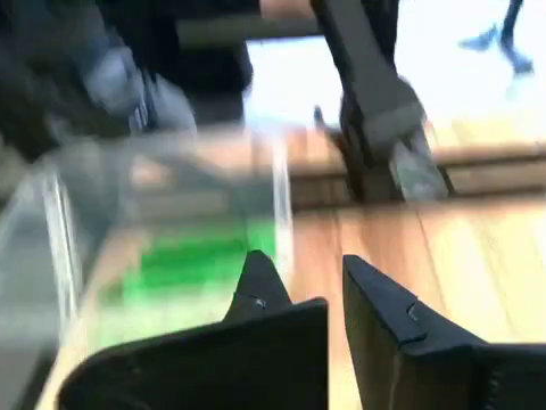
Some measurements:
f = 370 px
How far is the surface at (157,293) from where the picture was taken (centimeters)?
Roughly 38.4 centimeters.
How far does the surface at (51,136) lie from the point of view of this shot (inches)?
15.6 inches from the camera.
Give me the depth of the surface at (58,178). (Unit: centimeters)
About 39.7 centimeters.
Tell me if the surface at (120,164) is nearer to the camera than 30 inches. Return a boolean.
true
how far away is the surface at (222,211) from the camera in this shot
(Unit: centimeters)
About 46.3 centimeters.
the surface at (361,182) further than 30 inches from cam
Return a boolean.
false
